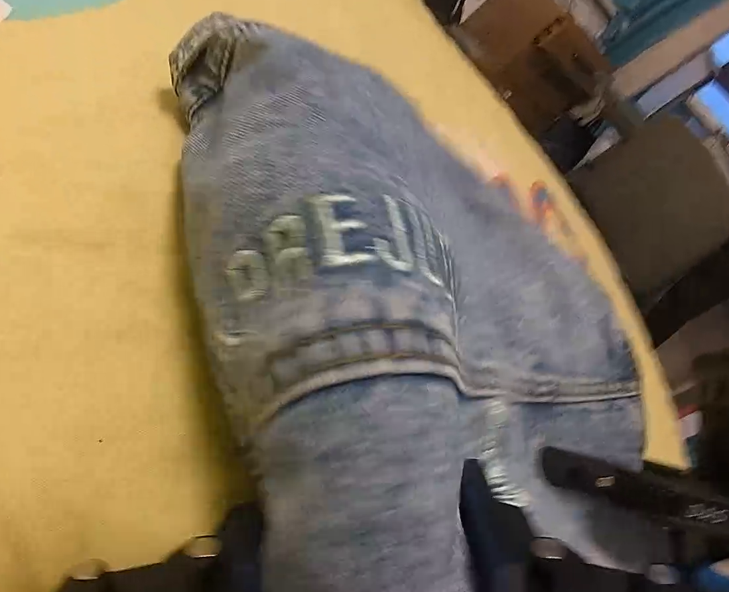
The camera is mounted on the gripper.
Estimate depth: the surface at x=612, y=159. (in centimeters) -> About 103.7 cm.
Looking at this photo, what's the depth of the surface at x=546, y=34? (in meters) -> About 1.267 m.
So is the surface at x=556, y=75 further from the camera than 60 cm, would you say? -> Yes.
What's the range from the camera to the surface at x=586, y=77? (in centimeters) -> About 143.8 cm.
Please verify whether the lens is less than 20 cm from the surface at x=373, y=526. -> Yes.
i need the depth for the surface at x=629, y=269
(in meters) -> About 1.017 m.
